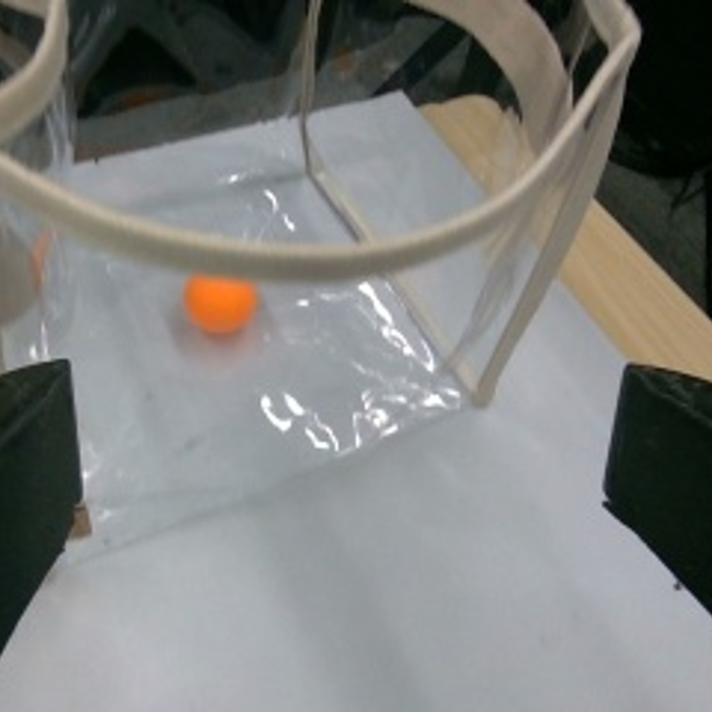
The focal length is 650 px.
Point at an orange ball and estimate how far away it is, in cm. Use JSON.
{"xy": [223, 301], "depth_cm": 36.7}
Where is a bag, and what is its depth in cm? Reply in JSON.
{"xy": [283, 173], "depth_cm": 45.0}
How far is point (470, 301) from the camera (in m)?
0.401
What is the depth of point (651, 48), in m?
1.376
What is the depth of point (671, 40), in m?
1.334
